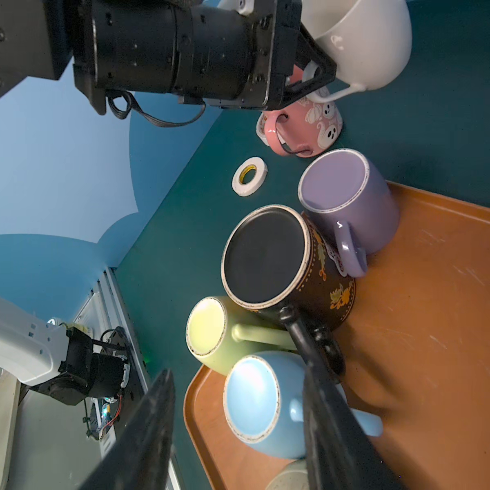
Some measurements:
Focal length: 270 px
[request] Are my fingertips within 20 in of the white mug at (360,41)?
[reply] yes
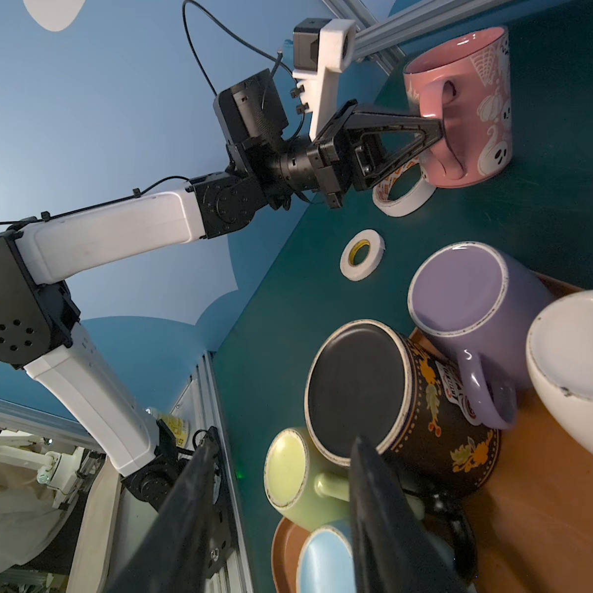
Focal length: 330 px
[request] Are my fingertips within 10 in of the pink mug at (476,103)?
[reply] no
